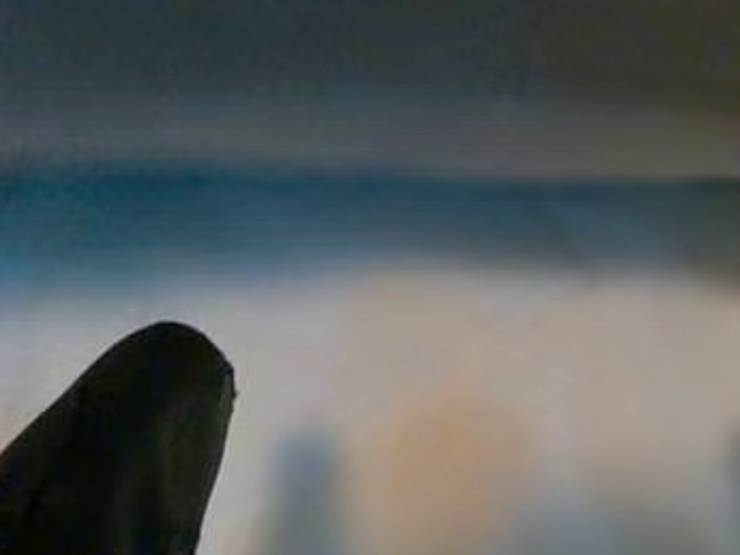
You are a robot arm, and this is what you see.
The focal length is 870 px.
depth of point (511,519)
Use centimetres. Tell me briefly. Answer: Point (511,519) sits 14.4 cm from the camera.
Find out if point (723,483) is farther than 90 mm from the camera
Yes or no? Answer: yes
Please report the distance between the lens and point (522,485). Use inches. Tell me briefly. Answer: The depth of point (522,485) is 5.7 in.
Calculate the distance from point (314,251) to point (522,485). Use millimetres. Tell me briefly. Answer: The distance of point (314,251) from point (522,485) is about 57 mm.
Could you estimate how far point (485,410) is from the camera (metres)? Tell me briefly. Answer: From the viewpoint of this photo, point (485,410) is 0.151 m away.
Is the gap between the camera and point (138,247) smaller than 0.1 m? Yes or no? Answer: no
